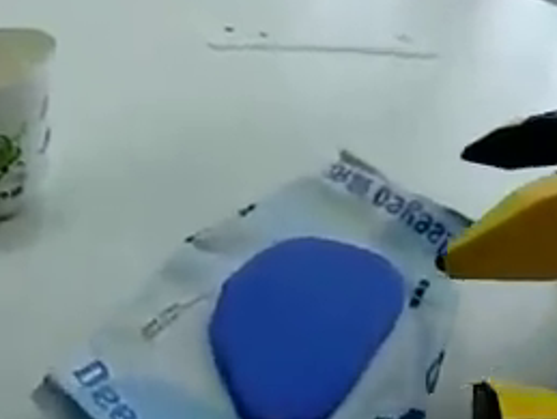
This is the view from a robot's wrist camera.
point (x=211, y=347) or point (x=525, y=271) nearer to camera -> point (x=525, y=271)
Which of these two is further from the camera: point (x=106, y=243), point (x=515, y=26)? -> point (x=515, y=26)
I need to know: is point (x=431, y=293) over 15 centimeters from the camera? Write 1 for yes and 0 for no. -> 1
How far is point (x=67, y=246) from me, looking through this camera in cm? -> 20.7
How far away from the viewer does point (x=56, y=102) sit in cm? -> 28.7
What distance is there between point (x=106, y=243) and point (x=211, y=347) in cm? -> 7.8
